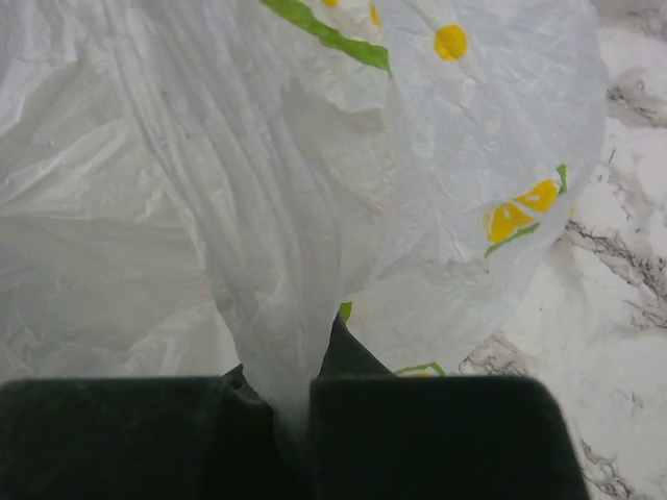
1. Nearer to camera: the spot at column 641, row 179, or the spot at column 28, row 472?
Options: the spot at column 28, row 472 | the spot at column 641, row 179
the spot at column 28, row 472
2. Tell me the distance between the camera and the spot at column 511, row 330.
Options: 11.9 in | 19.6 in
11.9 in
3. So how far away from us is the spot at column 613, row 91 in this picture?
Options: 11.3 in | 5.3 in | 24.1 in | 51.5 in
11.3 in
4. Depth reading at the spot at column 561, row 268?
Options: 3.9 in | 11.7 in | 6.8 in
11.7 in
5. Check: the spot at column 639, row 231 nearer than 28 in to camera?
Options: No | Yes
Yes
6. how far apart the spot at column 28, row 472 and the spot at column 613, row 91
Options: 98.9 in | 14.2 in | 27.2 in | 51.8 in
14.2 in
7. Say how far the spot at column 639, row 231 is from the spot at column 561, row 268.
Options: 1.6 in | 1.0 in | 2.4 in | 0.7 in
2.4 in
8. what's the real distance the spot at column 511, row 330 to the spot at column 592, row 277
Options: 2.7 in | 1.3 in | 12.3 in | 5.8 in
2.7 in
